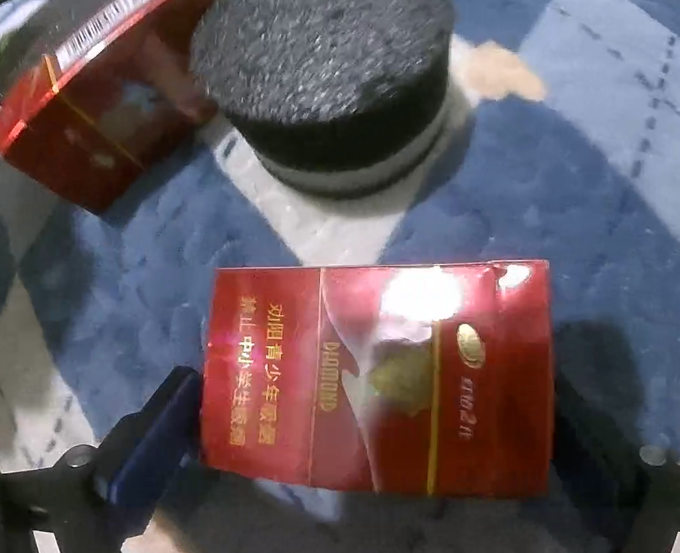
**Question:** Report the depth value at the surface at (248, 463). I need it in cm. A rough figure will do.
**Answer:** About 9 cm.

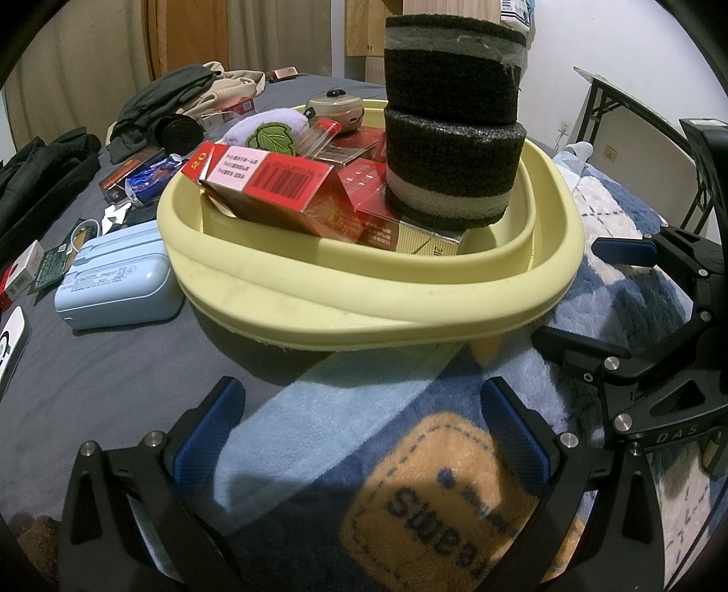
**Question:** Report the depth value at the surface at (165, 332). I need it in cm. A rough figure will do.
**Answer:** About 13 cm.

